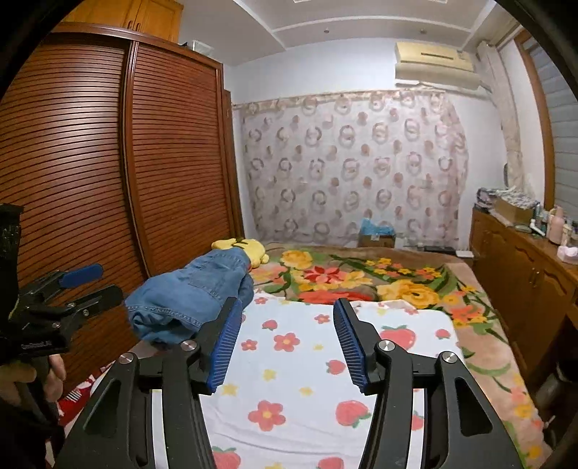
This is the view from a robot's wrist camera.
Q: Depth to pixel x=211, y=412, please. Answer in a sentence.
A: Measured from the camera, pixel x=211, y=412 is 12.1 inches away.
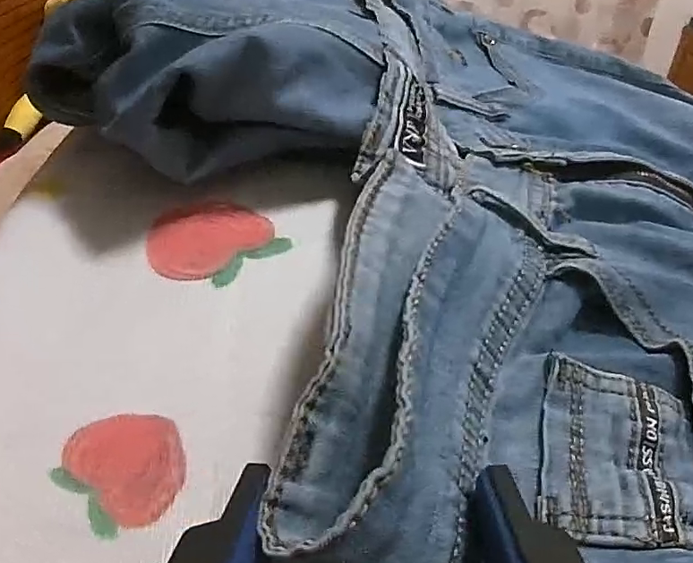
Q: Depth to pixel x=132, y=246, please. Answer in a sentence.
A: Measured from the camera, pixel x=132, y=246 is 7.2 inches away.
